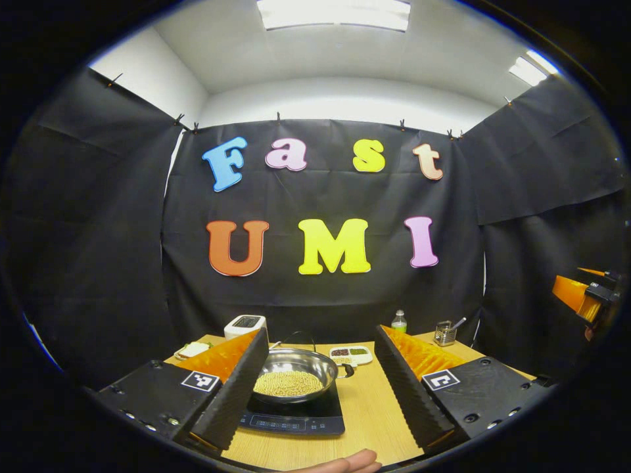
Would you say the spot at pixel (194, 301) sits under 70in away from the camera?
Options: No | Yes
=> Yes
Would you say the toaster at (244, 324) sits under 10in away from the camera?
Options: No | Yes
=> No
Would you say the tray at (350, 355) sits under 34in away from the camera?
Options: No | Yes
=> Yes
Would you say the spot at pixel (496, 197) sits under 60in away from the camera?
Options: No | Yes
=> Yes
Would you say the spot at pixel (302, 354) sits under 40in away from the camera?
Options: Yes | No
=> Yes
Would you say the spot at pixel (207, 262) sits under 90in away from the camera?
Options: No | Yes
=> Yes
